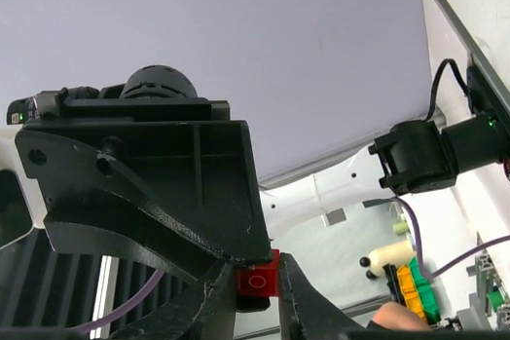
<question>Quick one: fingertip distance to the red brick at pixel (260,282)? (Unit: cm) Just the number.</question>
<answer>1.2</answer>
